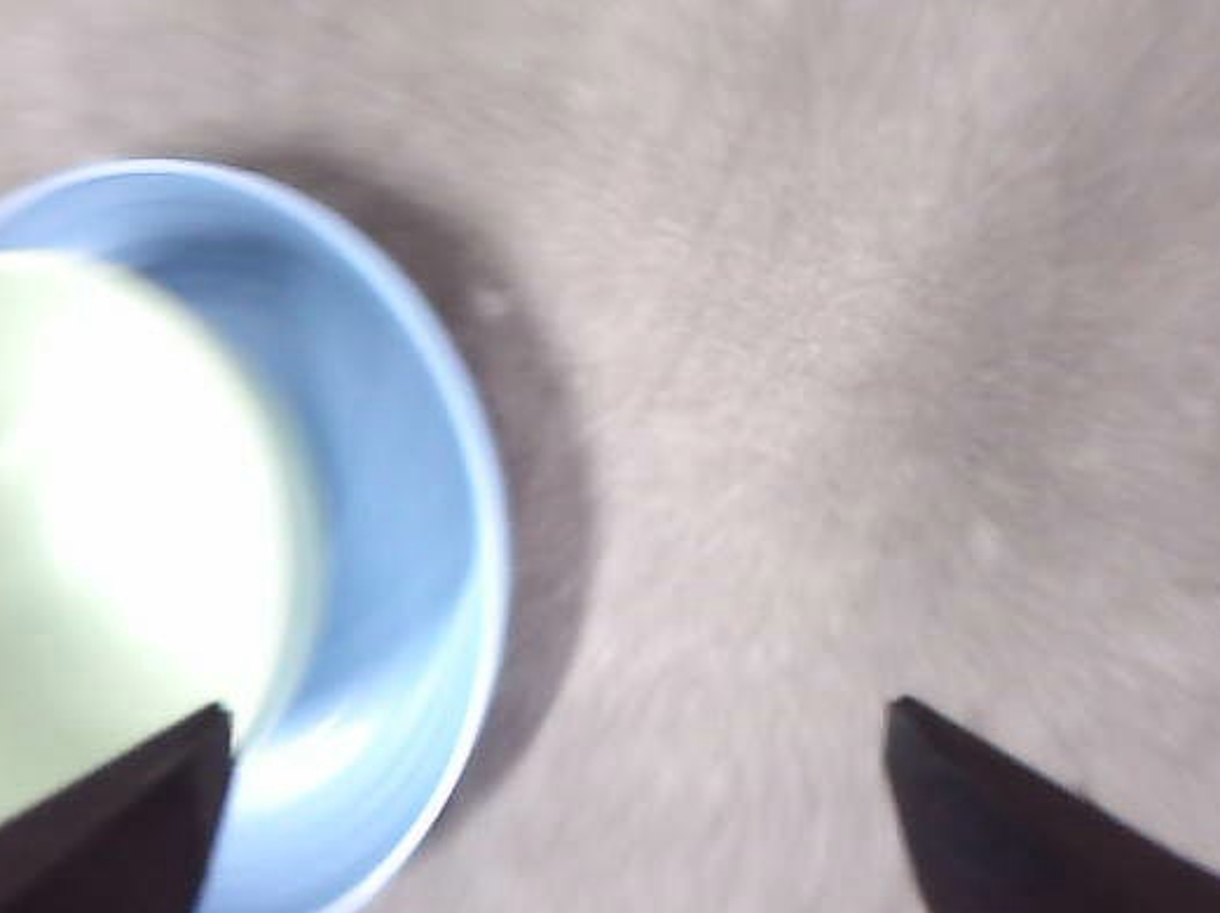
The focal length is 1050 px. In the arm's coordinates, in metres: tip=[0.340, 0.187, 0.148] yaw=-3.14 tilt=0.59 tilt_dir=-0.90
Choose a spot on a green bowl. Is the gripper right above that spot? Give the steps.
Green bowl: pixel (38, 546)
Going straight down, the gripper lands at: (763, 658)
Offset right in the picture ≈ -0.187 m
Offset up in the picture ≈ 0.022 m
Picture right, in the arm's axes = (cos(yaw), sin(yaw)) = (cos(-3.14), sin(-3.14)) = (-1.000, -0.002)
Picture up, in the arm's axes = (-sin(yaw), cos(yaw)) = (0.002, -1.000)
Move = offset right * picture right + offset up * picture up = -0.187 * (-1.000, -0.002) + 0.022 * (0.002, -1.000) = (0.187, -0.022) m
New position = tip + move = (0.340, 0.187) + (0.187, -0.022) = (0.527, 0.165) m
Length of the move = sqrt(0.187^2 + (-0.022)^2) = 0.188 m
Lined up (within 0.02 m)? 0.188 >= 0.02, so no
